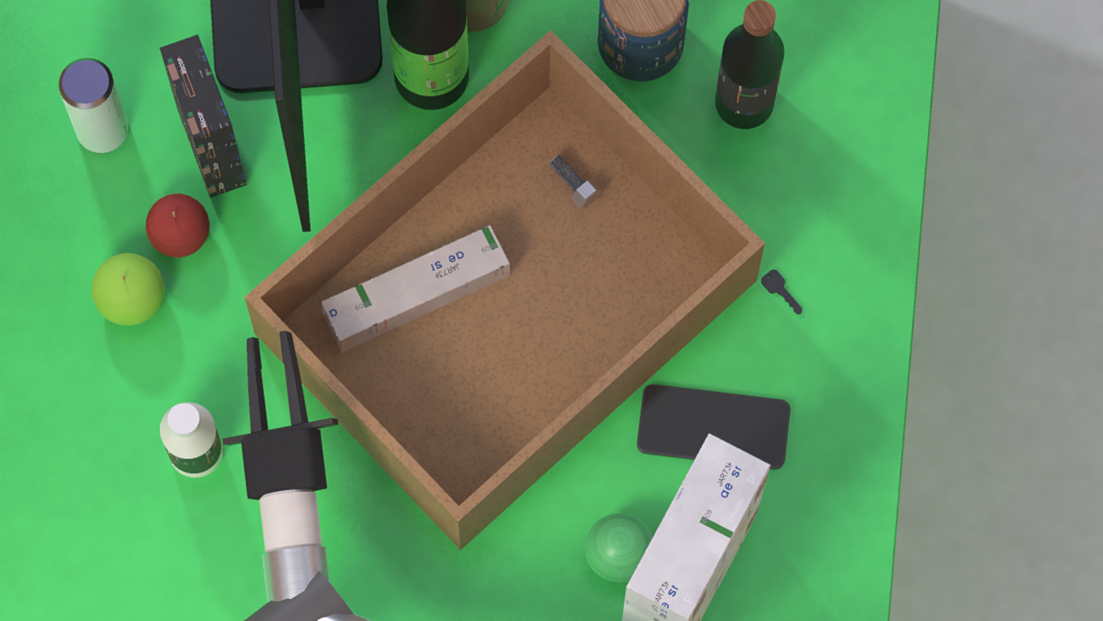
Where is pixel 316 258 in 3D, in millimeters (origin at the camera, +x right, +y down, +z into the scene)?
(-227, -50, 3169)

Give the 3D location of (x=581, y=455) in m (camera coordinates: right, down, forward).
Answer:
(0.029, 0.142, 3.211)

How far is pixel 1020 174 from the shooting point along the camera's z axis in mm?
3991

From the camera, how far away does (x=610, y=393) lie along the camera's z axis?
314.4 centimetres

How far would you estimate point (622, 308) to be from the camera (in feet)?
10.670

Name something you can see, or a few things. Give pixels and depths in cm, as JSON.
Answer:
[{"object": "box", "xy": [697, 536], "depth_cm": 297.8}, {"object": "can", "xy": [94, 105], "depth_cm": 317.4}]

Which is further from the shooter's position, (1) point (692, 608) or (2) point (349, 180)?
(2) point (349, 180)

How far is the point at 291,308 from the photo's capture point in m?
3.234

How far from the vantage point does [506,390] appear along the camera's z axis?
3227mm

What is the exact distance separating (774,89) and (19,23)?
0.770 meters

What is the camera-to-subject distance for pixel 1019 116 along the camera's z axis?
158.01 inches

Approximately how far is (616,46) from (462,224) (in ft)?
0.765

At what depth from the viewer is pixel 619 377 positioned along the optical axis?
10.226ft

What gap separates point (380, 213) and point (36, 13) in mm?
431

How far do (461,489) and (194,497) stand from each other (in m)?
0.260

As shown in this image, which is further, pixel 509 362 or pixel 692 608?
pixel 509 362

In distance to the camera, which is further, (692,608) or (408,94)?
(408,94)

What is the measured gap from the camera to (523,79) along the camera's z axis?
3233mm
